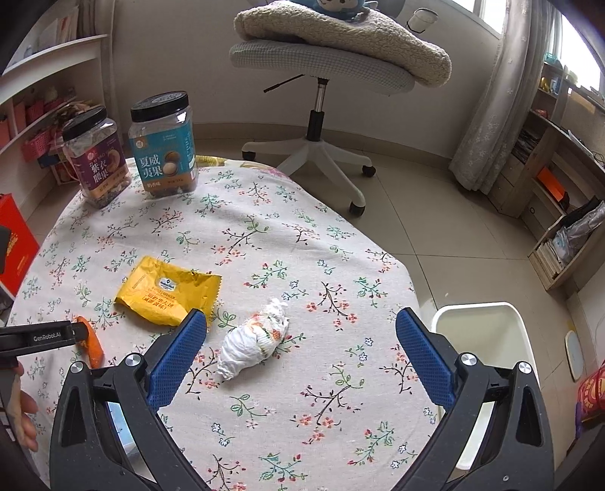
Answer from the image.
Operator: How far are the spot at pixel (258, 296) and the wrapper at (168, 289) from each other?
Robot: 10.0 cm
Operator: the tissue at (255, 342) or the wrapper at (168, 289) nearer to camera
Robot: the tissue
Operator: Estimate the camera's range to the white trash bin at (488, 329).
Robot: 28.5 cm
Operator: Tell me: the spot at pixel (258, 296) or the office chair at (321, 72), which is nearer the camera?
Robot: the spot at pixel (258, 296)
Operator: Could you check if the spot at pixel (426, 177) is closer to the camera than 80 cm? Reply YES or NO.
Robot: NO
